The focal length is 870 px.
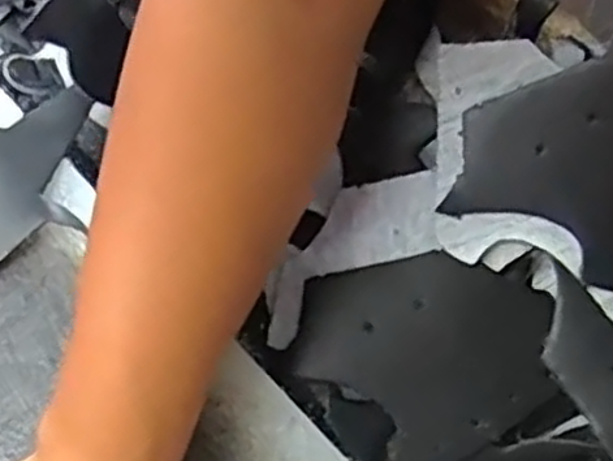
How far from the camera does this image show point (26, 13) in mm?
466

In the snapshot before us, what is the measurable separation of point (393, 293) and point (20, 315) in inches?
6.74

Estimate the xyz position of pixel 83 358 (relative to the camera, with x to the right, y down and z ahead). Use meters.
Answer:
(-0.084, 0.049, 0.329)

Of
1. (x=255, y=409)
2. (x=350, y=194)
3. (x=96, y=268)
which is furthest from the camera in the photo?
(x=350, y=194)

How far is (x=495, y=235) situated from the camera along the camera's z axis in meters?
0.40

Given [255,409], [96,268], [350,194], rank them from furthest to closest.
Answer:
1. [350,194]
2. [255,409]
3. [96,268]

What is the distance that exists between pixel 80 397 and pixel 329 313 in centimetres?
13.0

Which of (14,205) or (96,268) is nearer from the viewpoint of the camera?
(96,268)

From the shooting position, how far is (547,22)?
39.7cm

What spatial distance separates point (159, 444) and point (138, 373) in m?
0.03

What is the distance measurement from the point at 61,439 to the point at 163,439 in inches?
1.49

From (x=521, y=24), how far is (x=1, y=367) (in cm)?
28.3

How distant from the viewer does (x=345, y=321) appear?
1.337 feet

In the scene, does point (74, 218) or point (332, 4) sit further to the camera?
point (74, 218)

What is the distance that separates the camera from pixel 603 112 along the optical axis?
387 millimetres

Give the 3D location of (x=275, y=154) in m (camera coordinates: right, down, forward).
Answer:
(-0.012, -0.029, 0.335)

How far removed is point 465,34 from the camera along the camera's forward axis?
1.405ft

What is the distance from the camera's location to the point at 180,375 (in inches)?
12.86

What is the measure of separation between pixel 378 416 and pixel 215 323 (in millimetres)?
107

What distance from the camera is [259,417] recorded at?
1.219 feet

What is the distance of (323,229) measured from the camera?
1.383 ft

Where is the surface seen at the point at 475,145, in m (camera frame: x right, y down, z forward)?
(0.079, -0.040, 0.403)
